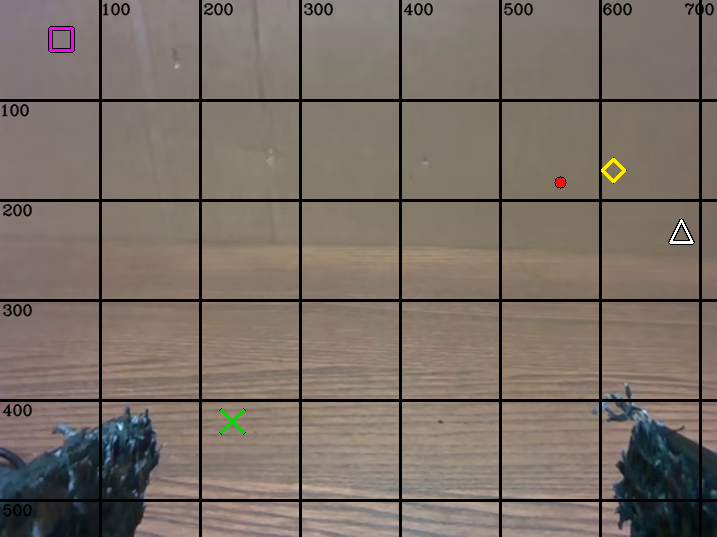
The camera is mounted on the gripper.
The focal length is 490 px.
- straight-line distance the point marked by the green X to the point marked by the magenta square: 50.3cm
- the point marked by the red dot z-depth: 57.7cm
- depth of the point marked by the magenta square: 57.9cm
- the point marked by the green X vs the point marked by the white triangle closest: the point marked by the green X
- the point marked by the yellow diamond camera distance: 56.3cm
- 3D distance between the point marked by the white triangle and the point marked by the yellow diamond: 12.7cm
